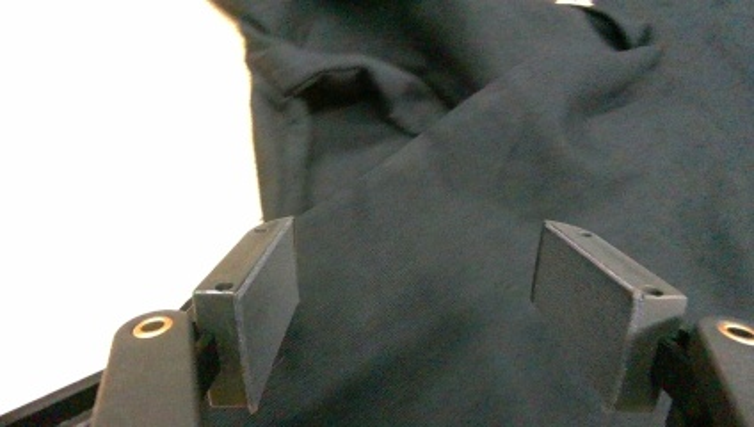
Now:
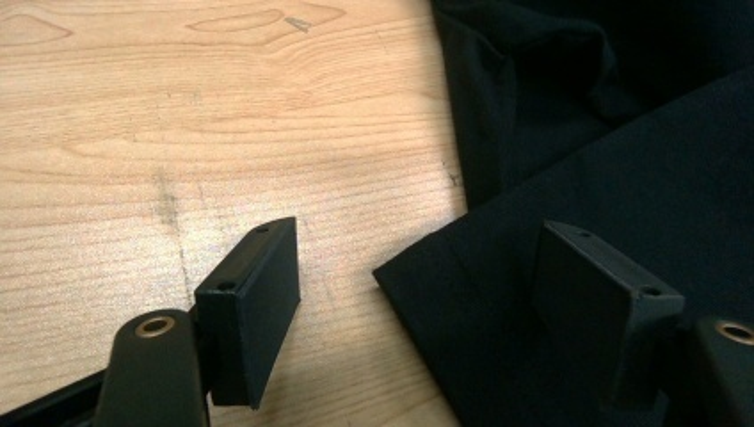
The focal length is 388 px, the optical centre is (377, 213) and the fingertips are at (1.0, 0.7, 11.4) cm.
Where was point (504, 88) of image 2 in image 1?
[294, 127]
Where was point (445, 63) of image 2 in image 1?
[251, 109]
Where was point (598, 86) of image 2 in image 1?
[399, 105]
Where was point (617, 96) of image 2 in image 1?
[424, 111]
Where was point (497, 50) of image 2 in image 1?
[280, 94]
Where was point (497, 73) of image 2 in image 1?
[285, 115]
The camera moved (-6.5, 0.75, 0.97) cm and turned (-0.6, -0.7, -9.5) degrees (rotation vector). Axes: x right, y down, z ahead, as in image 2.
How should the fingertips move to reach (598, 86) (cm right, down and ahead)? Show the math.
Same point in image 1: (399, 105)
Lens distortion: small
With the camera's turn undone = (399, 105) rotated by (0.6, 0.7, 9.5) degrees = (422, 106)
Disparity in x = 422 - 598 = -176 px
Pixels from centre = 422 - 377 = 45 px
Depth = (focal length · move right - pixels from centre · move ahead) / disparity = (388 · (-6.5) - 45 · 0.97) / (-176) = (-2522 - 43.65) / (-176) = -2565.65 / (-176) = 14.6 cm
Right of the camera ≈ 8.5 cm
Down from the camera ≈ -4.8 cm
Offset = (right, down, depth) - fingertips = (8.5, -4.8, 14.6) - (1.0, 0.7, 11.4) = (7.5, -5.5, 3.2) cm
If I closed now, would that point be between the fingertips? no
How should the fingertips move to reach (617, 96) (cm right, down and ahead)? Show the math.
Same point in image 1: (424, 111)
Lens distortion: small
With the camera's turn undone = (424, 111) rotated by (0.6, 0.7, 9.5) degrees = (446, 116)
Disparity in x = 446 - 617 = -171 px
Pixels from centre = 446 - 377 = 69 px
Depth = (focal length · move right - pixels from centre · move ahead) / disparity = (388 · (-6.5) - 69 · 0.97) / (-171) = (-2522 - 66.93) / (-171) = -2588.93 / (-171) = 15.1 cm
Right of the camera ≈ 9.5 cm
Down from the camera ≈ -4.6 cm
Offset = (right, down, depth) - fingertips = (9.5, -4.6, 15.1) - (1.0, 0.7, 11.4) = (8.5, -5.3, 3.7) cm
If I closed now, would that point be between the fingertips? no
